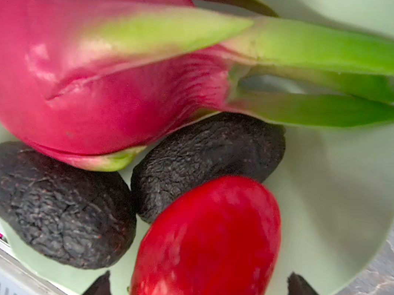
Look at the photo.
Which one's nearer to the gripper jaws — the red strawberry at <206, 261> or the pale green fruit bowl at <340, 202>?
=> the red strawberry
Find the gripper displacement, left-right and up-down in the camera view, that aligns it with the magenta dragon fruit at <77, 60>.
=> 3.5 cm left, then 7.6 cm up
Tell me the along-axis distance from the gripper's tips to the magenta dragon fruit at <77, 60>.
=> 1.6 cm
